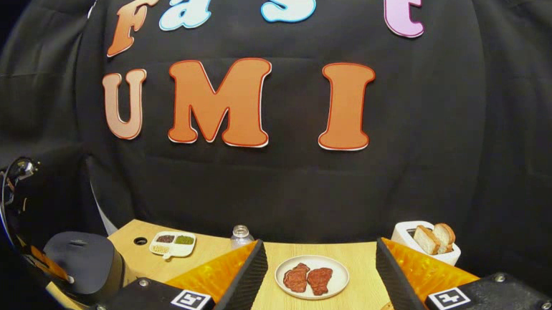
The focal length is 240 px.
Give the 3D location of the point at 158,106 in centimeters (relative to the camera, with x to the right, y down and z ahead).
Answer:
(-41.5, -17.9, 70.8)

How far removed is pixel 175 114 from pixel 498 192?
1162mm

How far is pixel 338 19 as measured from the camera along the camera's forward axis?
58.2cm

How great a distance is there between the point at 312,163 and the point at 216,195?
0.354 m

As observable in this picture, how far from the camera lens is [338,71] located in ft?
2.039

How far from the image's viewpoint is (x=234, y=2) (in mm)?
600

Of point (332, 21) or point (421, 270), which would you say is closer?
point (421, 270)

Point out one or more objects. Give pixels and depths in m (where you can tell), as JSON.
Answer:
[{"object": "cooker", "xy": [82, 261]}, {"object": "bottle", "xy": [241, 234], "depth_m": 0.510}]

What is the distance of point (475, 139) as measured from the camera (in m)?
0.609

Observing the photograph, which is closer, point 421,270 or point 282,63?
point 421,270

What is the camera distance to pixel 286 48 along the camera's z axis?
0.623 m

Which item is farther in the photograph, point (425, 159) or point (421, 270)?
point (425, 159)

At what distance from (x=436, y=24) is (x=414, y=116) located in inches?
16.29

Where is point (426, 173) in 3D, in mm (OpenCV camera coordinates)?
(512, 83, 666)

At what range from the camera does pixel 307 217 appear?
0.748 metres

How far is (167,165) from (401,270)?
2.662ft

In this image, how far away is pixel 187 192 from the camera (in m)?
0.780

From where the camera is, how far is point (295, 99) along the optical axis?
2.164ft
